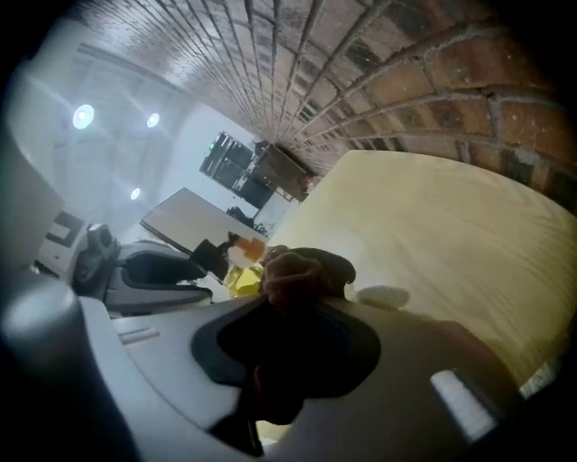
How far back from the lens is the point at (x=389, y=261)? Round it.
16 cm

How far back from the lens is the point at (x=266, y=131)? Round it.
145 cm

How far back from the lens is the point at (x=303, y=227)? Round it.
42 cm

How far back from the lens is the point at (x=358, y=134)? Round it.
32 cm

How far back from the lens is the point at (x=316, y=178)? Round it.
143 cm

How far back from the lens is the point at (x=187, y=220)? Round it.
148 cm

